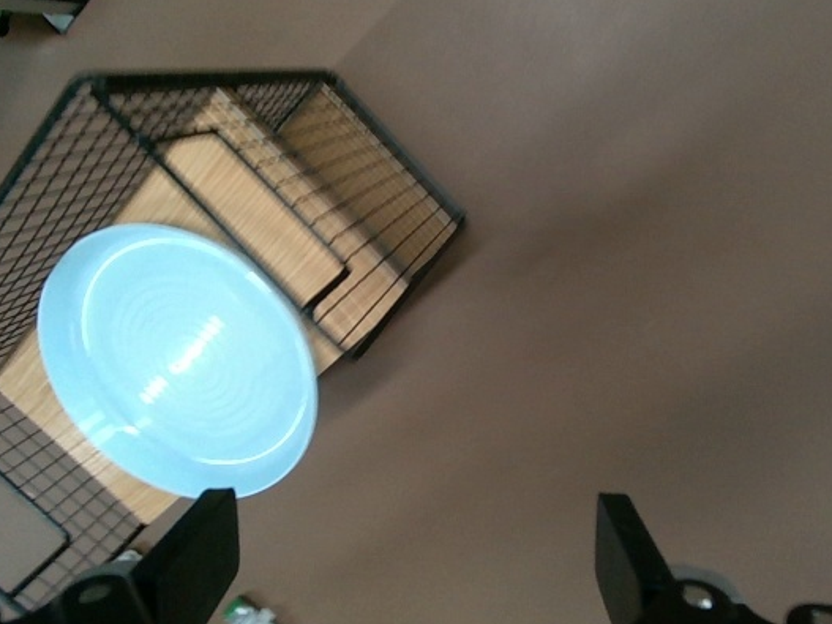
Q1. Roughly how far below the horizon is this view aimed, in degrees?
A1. 62 deg

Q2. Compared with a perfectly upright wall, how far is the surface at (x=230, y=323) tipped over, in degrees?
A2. 83 deg

